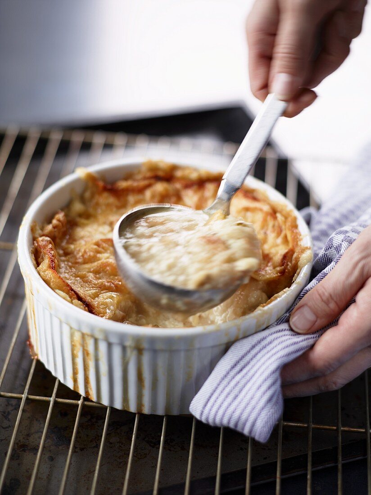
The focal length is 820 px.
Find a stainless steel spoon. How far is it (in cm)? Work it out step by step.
Location: (220, 202)
Edge pixels: (145, 302), (279, 100)
Apparent size = √((279 − 145)² + (302 − 100)²) = 242 px
Actual size ≈ 14.3 cm
Depth = focal length × actual size / apparent size = 820 × 14.3 / 242 = 48.5 cm
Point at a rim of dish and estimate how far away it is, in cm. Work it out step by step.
Location: (130, 326)
Edge pixels: (19, 251), (308, 271)
Apparent size = √((308 − 19)² + (271 − 251)²) = 290 px
Actual size ≈ 16.5 cm
Depth = focal length × actual size / apparent size = 820 × 16.5 / 290 = 46.7 cm
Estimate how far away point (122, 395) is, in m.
0.469
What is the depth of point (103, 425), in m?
0.480
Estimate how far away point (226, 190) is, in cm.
48.8
